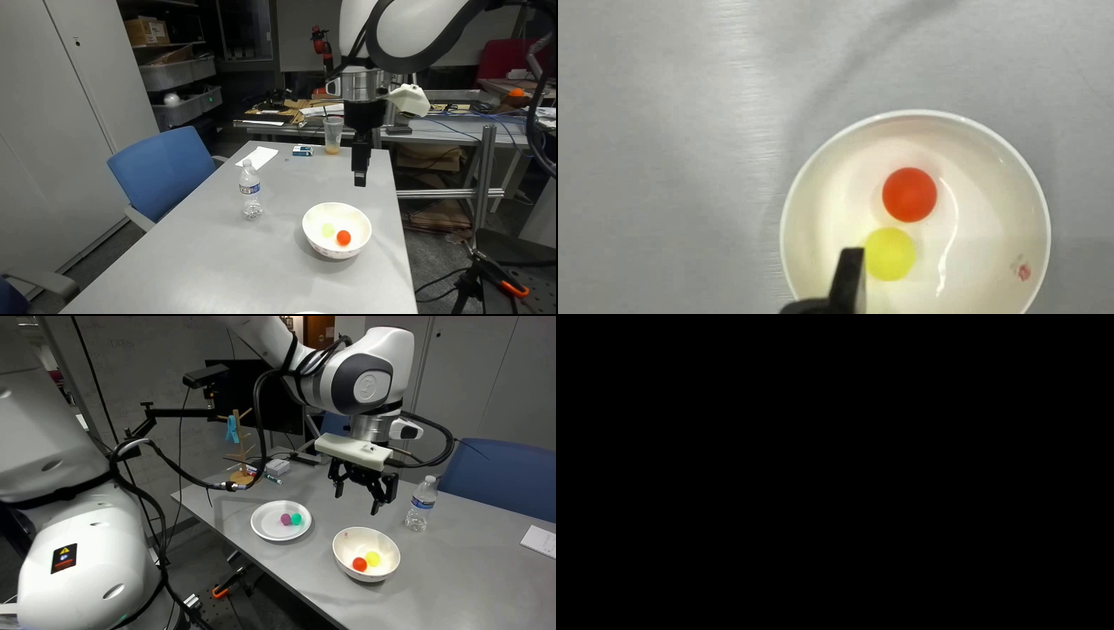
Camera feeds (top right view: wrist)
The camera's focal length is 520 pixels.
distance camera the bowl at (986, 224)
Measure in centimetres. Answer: about 38.4 centimeters
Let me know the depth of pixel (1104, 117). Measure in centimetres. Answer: about 38.0 centimeters
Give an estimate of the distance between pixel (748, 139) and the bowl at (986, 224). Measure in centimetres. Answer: about 19.3 centimeters
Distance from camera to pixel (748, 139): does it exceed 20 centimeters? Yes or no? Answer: yes
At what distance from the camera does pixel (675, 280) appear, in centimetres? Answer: about 43.7 centimeters
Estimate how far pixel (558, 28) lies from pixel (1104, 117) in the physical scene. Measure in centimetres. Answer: about 40.8 centimeters
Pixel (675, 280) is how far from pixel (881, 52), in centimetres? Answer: about 24.5 centimeters
